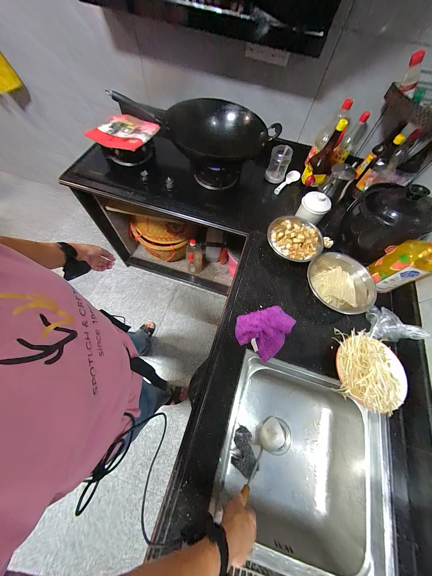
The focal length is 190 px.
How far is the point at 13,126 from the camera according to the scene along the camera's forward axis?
126.7 centimetres

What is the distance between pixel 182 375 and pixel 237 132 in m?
1.356

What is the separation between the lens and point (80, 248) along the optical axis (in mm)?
548

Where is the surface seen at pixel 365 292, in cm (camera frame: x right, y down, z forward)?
(47.4, 1.3, 59.9)

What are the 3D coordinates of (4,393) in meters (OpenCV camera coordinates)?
(-0.168, 0.084, 0.150)

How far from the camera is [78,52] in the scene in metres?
0.821

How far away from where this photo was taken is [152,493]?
980 millimetres

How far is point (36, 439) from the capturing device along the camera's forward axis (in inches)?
6.29

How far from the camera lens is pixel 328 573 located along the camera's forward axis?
441 mm

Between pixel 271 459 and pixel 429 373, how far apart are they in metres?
0.571

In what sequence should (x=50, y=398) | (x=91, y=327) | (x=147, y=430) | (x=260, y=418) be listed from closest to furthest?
1. (x=50, y=398)
2. (x=91, y=327)
3. (x=260, y=418)
4. (x=147, y=430)

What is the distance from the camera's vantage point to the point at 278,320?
0.612 meters

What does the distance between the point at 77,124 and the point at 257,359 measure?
5.360ft

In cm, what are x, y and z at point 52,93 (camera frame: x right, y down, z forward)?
(-88.4, -105.5, 102.2)

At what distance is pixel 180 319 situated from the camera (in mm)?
1360

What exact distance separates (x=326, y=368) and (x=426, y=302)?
372 millimetres

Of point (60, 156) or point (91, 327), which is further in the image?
point (60, 156)

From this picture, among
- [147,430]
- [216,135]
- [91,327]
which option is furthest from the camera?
[147,430]

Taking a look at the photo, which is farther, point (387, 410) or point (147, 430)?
point (147, 430)

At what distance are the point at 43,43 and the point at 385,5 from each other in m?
1.358

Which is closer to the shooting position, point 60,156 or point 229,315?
point 229,315

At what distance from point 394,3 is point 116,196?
45.22 inches

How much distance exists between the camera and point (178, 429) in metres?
1.105
